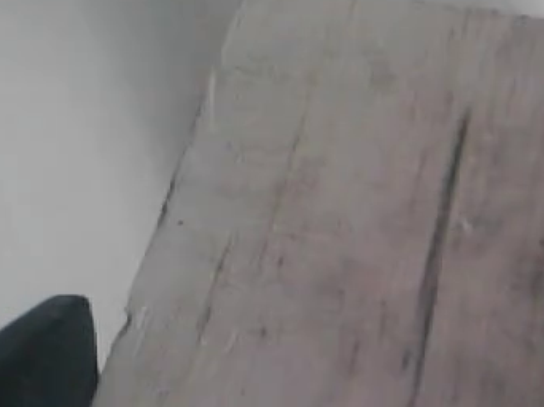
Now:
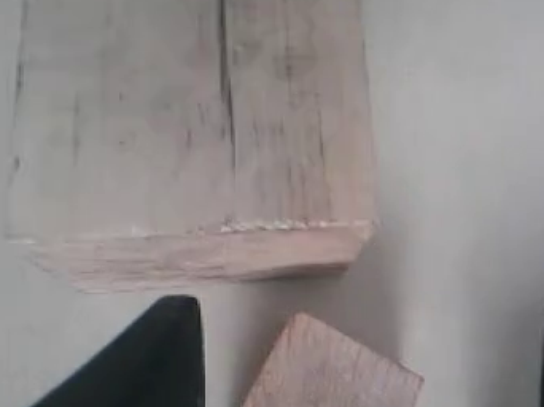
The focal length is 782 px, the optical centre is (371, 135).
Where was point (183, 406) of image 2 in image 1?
on the gripper
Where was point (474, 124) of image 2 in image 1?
out of view
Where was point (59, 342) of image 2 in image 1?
out of view
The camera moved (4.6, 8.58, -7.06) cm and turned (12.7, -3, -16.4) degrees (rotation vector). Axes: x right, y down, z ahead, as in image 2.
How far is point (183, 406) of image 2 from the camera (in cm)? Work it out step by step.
Match in image 1: it moves with the camera, so can't triangulate
Estimated depth ≈ 10.7 cm
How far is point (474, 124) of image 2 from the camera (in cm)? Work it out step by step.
Match in image 1: out of view, so can't triangulate
Estimated depth ≈ 27.2 cm
